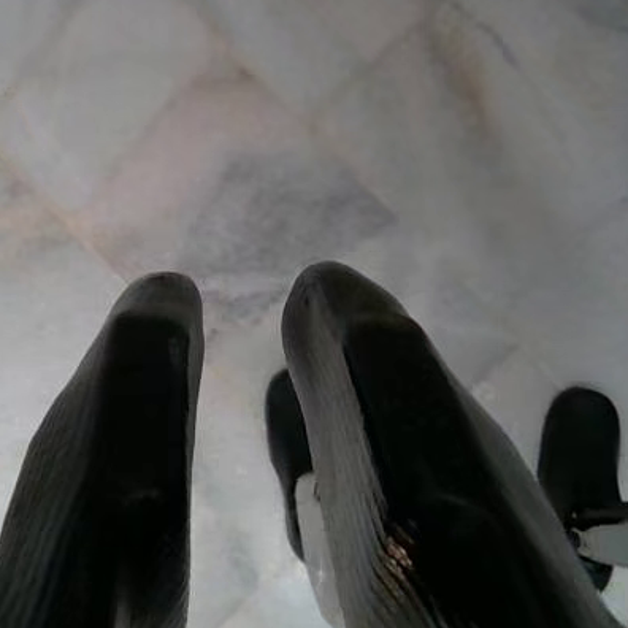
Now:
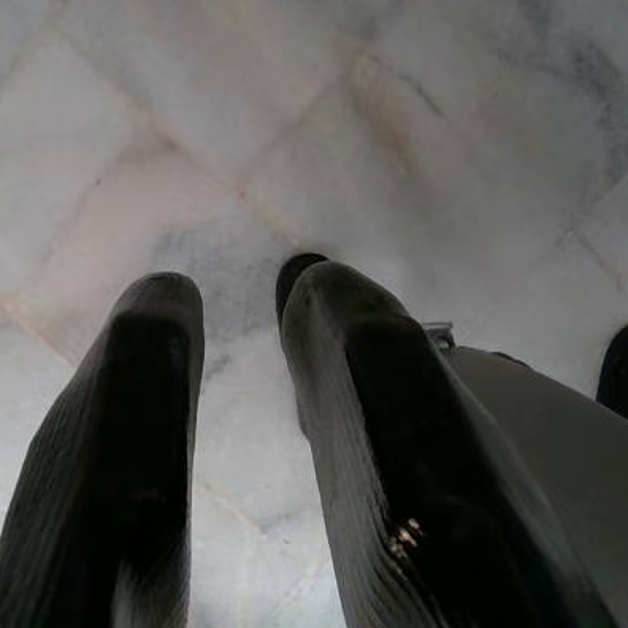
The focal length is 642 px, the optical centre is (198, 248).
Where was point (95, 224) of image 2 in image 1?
[164, 147]
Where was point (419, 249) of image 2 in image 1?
[483, 198]
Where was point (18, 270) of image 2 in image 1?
[82, 187]
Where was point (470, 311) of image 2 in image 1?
[527, 264]
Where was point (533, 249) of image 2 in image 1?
[596, 207]
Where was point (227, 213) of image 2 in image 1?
[296, 147]
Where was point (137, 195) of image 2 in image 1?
[208, 122]
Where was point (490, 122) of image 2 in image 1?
[565, 79]
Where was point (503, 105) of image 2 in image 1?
[579, 62]
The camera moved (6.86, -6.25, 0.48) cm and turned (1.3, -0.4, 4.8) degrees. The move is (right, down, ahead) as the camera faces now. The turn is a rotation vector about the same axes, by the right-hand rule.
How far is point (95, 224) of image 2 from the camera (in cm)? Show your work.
Match in image 1: (164, 147)
Lens distortion: small
With the camera's turn undone = (164, 147) rotated by (-1.3, 0.4, -4.8) degrees = (161, 165)
Parallax in x = 161 - 95 = 66 px
Pixels from centre = 161 - 198 = -37 px
Depth = (focal length · move right - pixels from centre · move ahead) / parallax = (642 · 6.86 - (-37) · 0.48) / 66 = (4404.12 - (-17.76)) / 66 = 4421.88 / 66 = 67.0 cm
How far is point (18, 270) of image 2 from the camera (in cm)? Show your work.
Match in image 1: (82, 187)
Lens distortion: small
With the camera's turn undone = (82, 187) rotated by (-1.3, 0.4, -4.8) degrees = (83, 211)
Parallax in x = 83 - 18 = 65 px
Pixels from centre = 83 - 198 = -115 px
Depth = (focal length · move right - pixels from centre · move ahead) / parallax = (642 · 6.86 - (-115) · 0.48) / 65 = (4404.12 - (-55.2)) / 65 = 4459.32 / 65 = 68.6 cm
